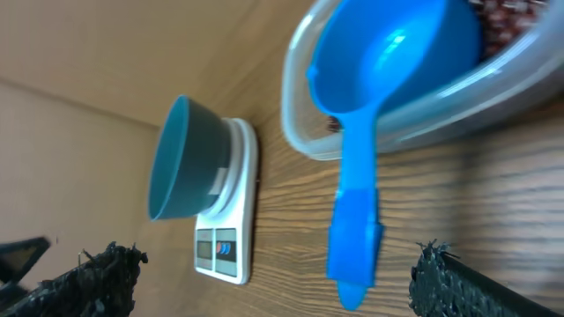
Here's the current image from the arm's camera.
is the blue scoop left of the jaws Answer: No.
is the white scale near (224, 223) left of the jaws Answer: Yes.
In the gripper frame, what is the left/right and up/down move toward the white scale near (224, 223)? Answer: 72 mm to the left, 158 mm down.
